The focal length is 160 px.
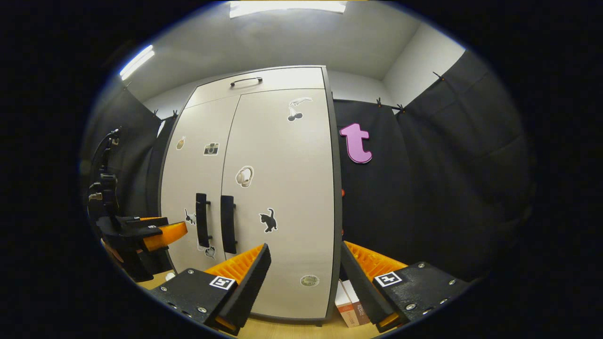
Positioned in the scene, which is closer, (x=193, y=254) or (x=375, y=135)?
(x=193, y=254)

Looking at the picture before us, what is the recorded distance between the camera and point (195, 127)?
36.6cm

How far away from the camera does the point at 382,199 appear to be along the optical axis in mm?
731

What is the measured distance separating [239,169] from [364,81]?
2.088 m

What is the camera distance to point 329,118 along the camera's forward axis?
351 millimetres

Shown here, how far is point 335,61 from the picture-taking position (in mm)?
1427

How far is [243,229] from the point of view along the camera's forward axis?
292 millimetres

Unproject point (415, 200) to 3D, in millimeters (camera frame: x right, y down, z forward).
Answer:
(647, 181, 681)

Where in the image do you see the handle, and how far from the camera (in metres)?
(202, 226), 0.262 metres

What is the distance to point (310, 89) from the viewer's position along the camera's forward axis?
0.381 metres

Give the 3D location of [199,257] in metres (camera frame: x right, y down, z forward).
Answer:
(-0.279, 0.260, 0.274)

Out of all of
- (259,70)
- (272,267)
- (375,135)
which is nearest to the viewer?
(272,267)

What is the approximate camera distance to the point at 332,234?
291mm

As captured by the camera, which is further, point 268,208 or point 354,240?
point 354,240

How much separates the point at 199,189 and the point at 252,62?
207.1 cm

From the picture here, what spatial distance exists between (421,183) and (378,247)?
0.471 meters

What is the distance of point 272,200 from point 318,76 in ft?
1.483

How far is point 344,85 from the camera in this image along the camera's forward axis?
151.1cm
